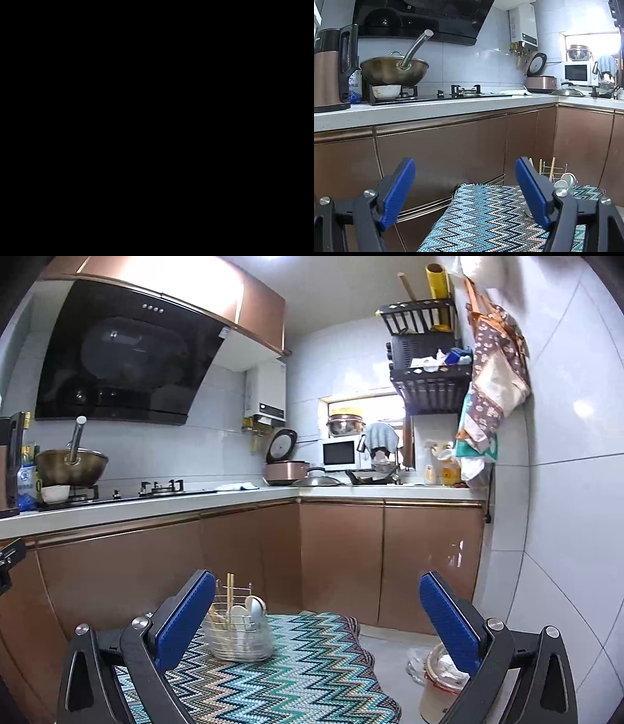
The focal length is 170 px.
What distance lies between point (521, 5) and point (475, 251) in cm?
192.0

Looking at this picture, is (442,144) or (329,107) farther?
(442,144)

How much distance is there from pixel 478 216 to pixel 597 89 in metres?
1.54

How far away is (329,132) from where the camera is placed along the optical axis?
0.35 meters

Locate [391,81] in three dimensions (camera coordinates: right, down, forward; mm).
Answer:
(-318, -178, 621)

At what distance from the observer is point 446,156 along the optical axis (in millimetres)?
608

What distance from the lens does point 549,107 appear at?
1.06 metres

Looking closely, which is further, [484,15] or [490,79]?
[490,79]

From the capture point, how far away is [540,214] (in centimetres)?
7.9

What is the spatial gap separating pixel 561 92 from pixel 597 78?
1.725 feet

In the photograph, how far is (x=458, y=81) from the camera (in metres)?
1.25

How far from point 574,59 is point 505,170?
4.489ft

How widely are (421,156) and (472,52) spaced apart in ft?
3.38

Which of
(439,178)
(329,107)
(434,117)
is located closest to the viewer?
(329,107)

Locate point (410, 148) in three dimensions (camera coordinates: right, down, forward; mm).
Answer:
(-185, 72, 517)

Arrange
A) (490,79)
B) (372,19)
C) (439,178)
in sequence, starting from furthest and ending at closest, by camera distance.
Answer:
(490,79) > (372,19) > (439,178)

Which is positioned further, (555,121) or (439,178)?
(555,121)

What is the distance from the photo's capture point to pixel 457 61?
3.991 ft

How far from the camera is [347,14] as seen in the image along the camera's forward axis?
2.191 ft

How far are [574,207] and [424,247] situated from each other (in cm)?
43.5

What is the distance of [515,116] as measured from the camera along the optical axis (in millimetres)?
819

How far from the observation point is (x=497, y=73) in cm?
148.6

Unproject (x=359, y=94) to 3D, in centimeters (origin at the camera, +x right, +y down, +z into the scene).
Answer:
(-47.8, -12.8, 62.1)
